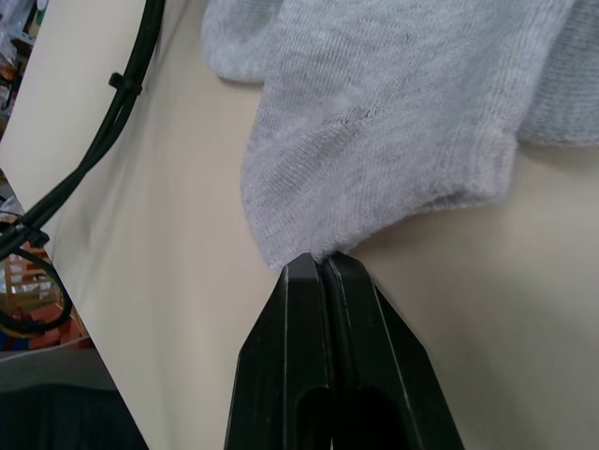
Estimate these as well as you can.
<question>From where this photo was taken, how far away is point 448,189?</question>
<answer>approx. 7 cm</answer>
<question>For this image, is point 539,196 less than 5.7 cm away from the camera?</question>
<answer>no</answer>
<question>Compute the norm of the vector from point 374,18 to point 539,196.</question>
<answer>approx. 6 cm</answer>
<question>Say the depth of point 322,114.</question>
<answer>approx. 11 cm</answer>
